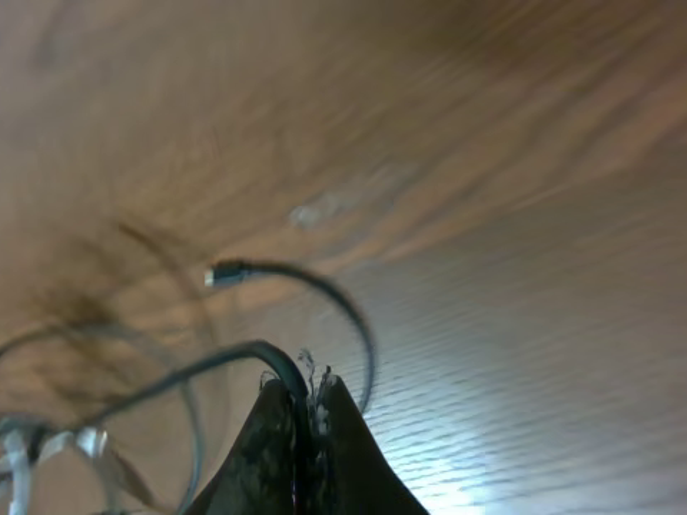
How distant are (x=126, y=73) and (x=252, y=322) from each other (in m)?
0.201

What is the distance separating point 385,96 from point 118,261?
0.731 feet

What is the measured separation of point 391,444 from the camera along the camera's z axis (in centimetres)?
28.4

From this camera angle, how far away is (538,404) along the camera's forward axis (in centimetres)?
26.1

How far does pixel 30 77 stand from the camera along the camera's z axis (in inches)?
13.53

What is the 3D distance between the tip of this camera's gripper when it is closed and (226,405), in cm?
24.1

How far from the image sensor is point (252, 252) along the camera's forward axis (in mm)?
301

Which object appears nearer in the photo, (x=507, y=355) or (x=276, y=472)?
(x=276, y=472)

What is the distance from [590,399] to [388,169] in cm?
16.3

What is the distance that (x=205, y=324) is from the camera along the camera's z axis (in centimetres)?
31.4

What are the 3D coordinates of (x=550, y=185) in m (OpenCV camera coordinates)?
(0.107, -0.038, 0.253)

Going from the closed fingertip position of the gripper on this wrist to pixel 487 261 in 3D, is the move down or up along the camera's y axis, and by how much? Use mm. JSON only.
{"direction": "up", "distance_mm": 32}

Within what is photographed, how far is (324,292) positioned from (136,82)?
0.661ft

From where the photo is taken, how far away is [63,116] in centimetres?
33.7

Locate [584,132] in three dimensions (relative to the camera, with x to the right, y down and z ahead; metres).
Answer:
(0.121, -0.063, 0.247)

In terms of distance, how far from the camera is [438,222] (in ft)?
0.882

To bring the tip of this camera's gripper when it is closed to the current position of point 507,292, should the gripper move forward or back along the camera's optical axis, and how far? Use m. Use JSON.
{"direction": "forward", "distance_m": 0.167}

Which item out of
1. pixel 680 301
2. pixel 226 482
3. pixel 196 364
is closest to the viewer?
pixel 226 482

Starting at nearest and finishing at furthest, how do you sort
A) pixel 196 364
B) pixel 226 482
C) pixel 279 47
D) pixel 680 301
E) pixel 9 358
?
pixel 226 482 < pixel 680 301 < pixel 279 47 < pixel 196 364 < pixel 9 358

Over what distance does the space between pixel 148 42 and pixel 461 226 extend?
0.247 metres

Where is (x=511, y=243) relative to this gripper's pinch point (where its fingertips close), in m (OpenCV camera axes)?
(0.099, -0.042, 0.165)

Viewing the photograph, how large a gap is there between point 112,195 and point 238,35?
5.77 inches

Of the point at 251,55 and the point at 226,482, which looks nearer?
the point at 226,482

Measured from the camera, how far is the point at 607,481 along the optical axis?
0.836ft

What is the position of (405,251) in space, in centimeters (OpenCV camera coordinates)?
(3.5, -0.4, 27.5)

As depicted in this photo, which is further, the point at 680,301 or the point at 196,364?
the point at 196,364

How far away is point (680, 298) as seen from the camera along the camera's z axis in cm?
24.1
